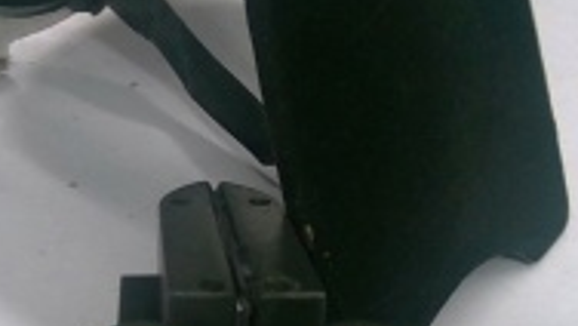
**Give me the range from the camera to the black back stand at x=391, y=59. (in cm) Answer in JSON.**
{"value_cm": 10.7}

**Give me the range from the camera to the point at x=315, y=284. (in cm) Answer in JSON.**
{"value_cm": 7.7}

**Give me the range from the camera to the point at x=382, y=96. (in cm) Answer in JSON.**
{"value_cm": 9.3}

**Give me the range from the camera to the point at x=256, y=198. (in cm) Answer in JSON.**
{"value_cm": 9.8}

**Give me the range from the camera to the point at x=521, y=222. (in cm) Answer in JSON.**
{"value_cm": 13.6}

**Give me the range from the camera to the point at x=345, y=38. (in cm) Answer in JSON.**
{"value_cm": 8.9}

